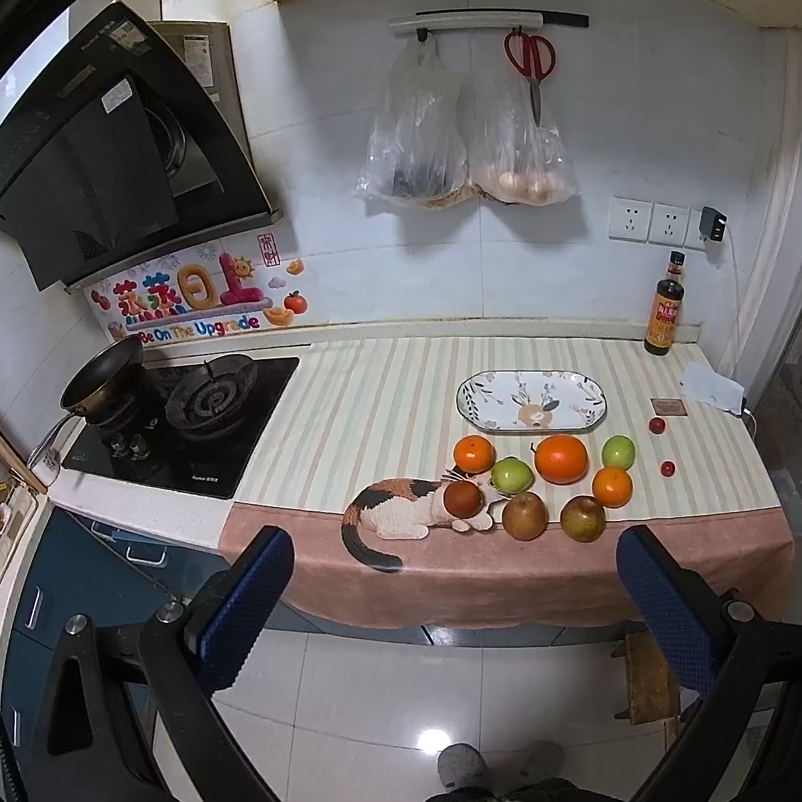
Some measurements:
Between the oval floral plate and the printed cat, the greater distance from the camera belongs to the oval floral plate.
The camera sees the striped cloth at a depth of 0.739 m.
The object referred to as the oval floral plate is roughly 0.280 m long.
